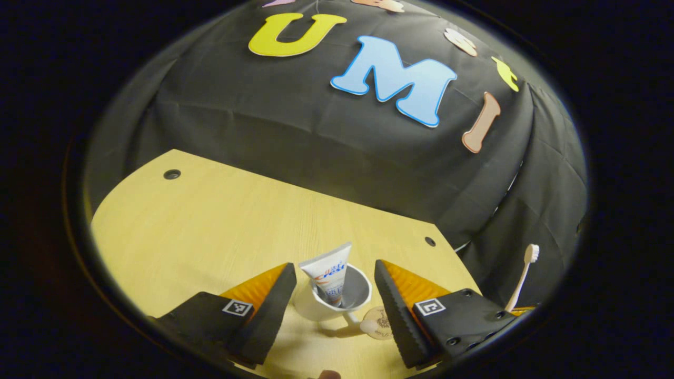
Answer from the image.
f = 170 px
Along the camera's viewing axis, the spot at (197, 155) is 47.6 cm out.
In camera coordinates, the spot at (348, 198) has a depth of 61.8 cm.
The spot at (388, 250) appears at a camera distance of 44.7 cm.
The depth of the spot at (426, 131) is 46.6 cm.
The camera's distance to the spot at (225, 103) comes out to 38.0 cm.
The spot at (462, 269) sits 46.9 cm from the camera.
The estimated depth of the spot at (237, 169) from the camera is 50.1 cm.
